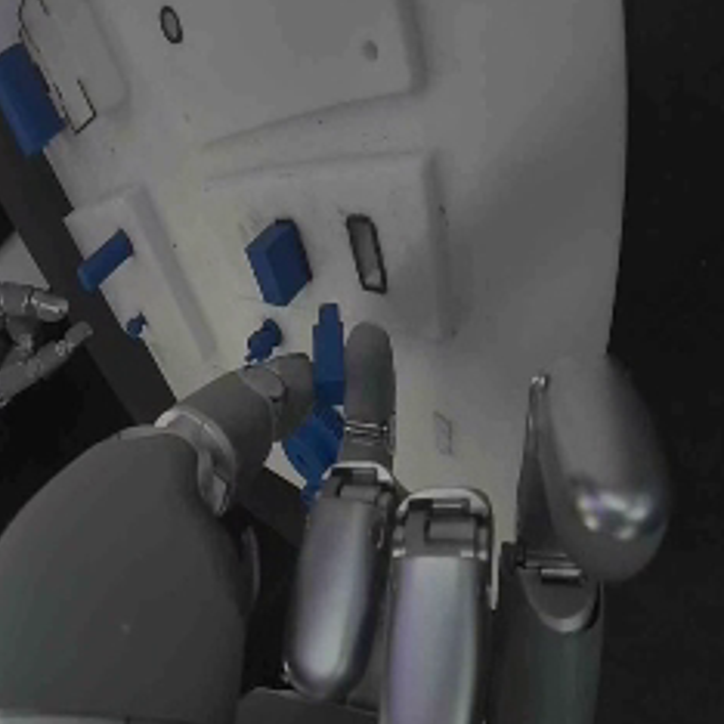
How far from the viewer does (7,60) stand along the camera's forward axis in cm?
18.5

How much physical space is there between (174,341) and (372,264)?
200mm

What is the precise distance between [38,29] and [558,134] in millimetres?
232

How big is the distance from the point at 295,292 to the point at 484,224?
7.4cm

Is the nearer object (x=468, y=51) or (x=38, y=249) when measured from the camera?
(x=468, y=51)

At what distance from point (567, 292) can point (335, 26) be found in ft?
0.280

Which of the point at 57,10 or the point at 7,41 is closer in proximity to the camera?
the point at 57,10

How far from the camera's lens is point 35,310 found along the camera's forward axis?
32.6 cm

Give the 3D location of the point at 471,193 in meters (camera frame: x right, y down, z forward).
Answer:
(0.032, -0.039, 0.121)

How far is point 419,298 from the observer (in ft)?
0.468

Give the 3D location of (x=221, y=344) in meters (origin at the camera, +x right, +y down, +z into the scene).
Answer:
(-0.094, -0.011, 0.273)

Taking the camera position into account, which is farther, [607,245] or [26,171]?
[26,171]

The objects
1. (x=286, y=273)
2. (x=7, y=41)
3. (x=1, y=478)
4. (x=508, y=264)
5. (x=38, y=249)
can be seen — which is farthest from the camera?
(x=1, y=478)

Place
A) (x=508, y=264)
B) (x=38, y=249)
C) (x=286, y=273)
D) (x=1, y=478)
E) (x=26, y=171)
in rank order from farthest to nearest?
(x=1, y=478), (x=38, y=249), (x=26, y=171), (x=286, y=273), (x=508, y=264)

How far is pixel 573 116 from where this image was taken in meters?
0.093

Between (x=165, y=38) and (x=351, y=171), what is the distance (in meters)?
0.085

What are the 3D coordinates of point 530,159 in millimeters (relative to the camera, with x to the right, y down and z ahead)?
(45, -43, 105)

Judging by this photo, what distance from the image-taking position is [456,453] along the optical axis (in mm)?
185

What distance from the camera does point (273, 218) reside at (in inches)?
6.39

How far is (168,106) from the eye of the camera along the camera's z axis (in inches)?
6.80

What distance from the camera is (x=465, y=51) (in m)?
0.099

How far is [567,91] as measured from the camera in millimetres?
91

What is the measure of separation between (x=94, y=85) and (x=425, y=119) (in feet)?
0.528
